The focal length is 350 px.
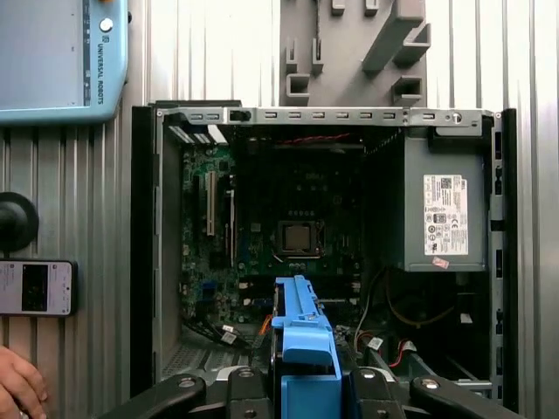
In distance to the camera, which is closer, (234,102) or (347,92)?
(234,102)

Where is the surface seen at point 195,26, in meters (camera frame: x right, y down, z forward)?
(-0.121, -0.267, 0.490)

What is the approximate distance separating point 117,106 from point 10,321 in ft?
1.111

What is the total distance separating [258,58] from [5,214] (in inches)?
16.02

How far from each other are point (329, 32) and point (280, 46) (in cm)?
7.2

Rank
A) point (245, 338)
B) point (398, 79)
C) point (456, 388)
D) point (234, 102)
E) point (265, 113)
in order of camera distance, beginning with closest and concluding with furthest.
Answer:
point (456, 388)
point (265, 113)
point (234, 102)
point (245, 338)
point (398, 79)

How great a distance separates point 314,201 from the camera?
18.59 inches

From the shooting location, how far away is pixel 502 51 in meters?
0.491

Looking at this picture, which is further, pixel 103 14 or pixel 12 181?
pixel 12 181

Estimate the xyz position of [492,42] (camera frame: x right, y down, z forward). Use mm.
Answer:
(306, -247, 492)

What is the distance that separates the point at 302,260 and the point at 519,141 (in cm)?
35.4

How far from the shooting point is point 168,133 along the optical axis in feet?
1.204

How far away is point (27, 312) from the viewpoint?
1.542 feet

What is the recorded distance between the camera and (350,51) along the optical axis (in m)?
0.484

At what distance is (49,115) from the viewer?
45.3 centimetres

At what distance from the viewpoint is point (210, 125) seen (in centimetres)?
32.3

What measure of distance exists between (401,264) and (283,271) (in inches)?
6.93

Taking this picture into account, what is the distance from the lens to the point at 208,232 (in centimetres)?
45.4

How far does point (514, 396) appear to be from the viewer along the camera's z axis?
1.054 feet

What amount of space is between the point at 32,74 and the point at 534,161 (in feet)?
2.315

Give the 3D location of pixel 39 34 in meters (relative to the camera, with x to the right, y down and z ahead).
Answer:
(-0.323, -0.241, 0.460)

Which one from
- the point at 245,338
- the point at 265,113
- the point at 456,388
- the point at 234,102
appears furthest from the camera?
the point at 245,338

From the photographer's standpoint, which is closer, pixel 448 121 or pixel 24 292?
pixel 448 121
